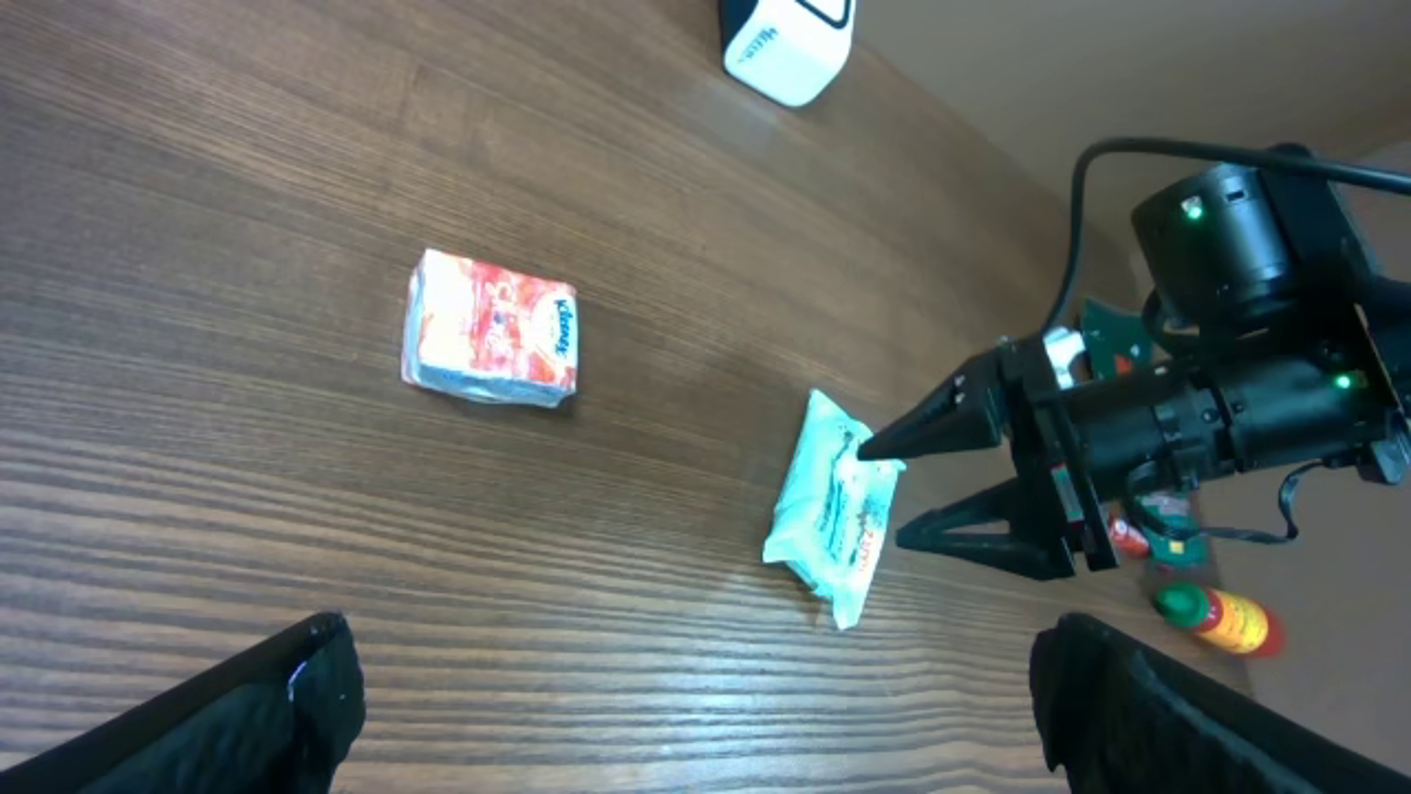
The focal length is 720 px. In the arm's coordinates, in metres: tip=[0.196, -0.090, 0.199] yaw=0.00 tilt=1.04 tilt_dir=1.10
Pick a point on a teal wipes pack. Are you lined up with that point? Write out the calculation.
Teal wipes pack: at (825, 539)
Going straight down, the gripper lands at: (330, 686)
Offset right in the picture ≈ 0.237 m
Offset up in the picture ≈ 0.084 m
Picture right, in the arm's axes = (cos(yaw), sin(yaw)) = (cos(0.00), sin(0.00)) = (1.000, 0.000)
Picture up, in the arm's axes = (-sin(yaw), cos(yaw)) = (0.000, 1.000)
Move = offset right · picture right + offset up · picture up = 0.237 · (1.000, 0.000) + 0.084 · (0.000, 1.000) = (0.237, 0.084) m
New position = tip + move = (0.196, -0.090) + (0.237, 0.084) = (0.433, -0.006) m
Length of the move = √(0.237² + 0.084²) = 0.251 m
Lined up (within 0.02 m)? 0.251 ≥ 0.02, so no
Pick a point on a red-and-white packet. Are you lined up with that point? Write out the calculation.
Red-and-white packet: at (492, 318)
Going straight down, the gripper lands at: (330, 686)
Offset right in the picture ≈ 0.028 m
Offset up in the picture ≈ 0.147 m
Picture right, in the arm's axes = (cos(yaw), sin(yaw)) = (cos(0.00), sin(0.00)) = (1.000, 0.000)
Picture up, in the arm's axes = (-sin(yaw), cos(yaw)) = (0.000, 1.000)
Move = offset right · picture right + offset up · picture up = 0.028 · (1.000, 0.000) + 0.147 · (0.000, 1.000) = (0.028, 0.147) m
New position = tip + move = (0.196, -0.090) + (0.028, 0.147) = (0.224, 0.057) m
Length of the move = √(0.028² + 0.147²) = 0.150 m
Lined up (within 0.02 m)? 0.150 ≥ 0.02, so no
